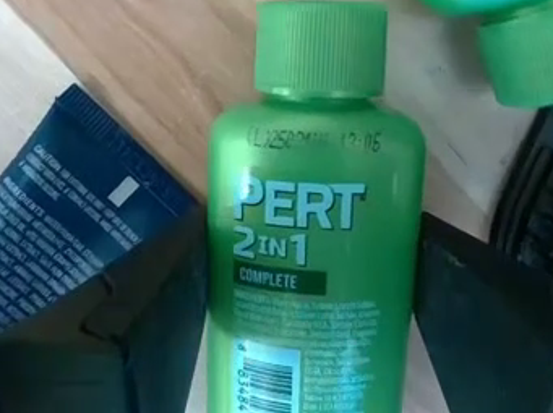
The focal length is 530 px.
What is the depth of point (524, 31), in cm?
8.2
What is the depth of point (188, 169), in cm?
11.3
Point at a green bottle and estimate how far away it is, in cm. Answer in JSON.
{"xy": [315, 154], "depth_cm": 8.7}
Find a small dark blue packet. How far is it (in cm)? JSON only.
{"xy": [85, 196], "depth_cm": 11.2}
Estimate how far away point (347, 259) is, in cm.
8.9
